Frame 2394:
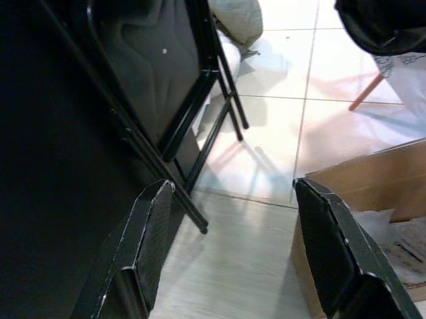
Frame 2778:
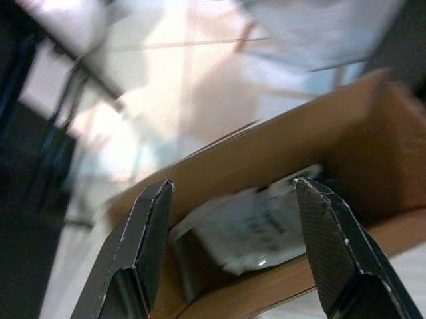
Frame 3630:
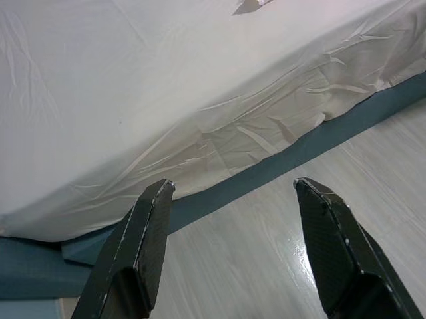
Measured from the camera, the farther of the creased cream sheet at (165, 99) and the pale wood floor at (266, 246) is the pale wood floor.
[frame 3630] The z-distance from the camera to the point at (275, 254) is 75.2 cm.
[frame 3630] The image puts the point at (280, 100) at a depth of 52.4 cm.
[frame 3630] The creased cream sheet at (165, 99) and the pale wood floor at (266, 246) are 49.7 cm apart.
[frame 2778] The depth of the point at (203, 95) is 88.7 cm.
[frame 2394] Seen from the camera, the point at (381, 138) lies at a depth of 96.8 cm.
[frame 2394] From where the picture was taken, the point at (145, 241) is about 7.6 cm away.
